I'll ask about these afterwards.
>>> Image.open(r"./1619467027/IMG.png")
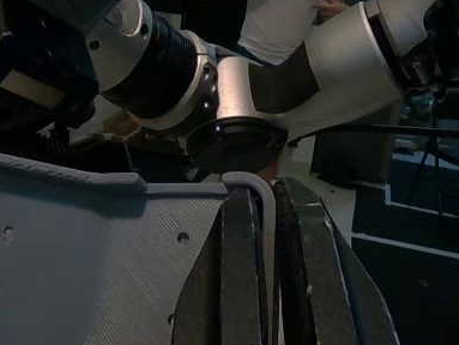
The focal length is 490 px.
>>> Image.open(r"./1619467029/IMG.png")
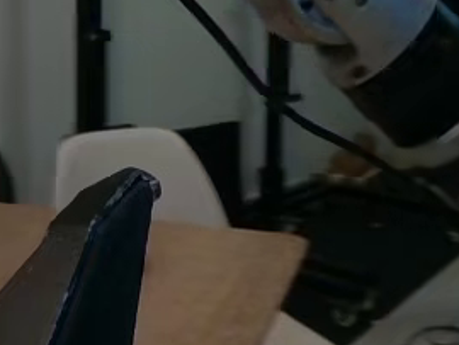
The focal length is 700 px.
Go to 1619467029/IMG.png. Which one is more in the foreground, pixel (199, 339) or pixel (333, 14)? The nearer one is pixel (333, 14).
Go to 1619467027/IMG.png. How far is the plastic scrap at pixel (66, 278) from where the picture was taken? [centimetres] The camera is 12.2 cm from the plastic scrap at pixel (66, 278).
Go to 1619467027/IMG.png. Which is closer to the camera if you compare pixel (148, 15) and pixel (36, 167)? Pixel (36, 167) is closer.
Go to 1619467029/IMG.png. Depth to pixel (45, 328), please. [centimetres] Depth: 7.5 cm.
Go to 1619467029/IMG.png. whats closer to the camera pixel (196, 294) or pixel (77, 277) That's pixel (77, 277).
